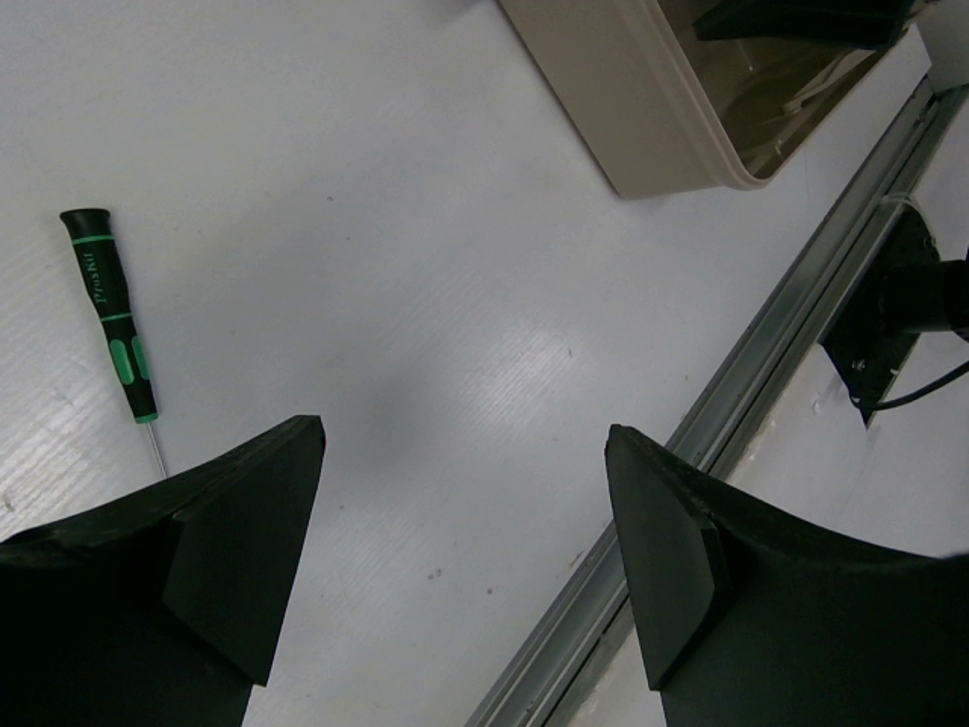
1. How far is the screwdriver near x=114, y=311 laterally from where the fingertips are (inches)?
6.3 inches left.
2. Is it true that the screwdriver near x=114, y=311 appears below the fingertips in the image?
No.
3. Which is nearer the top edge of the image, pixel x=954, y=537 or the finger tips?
The finger tips.
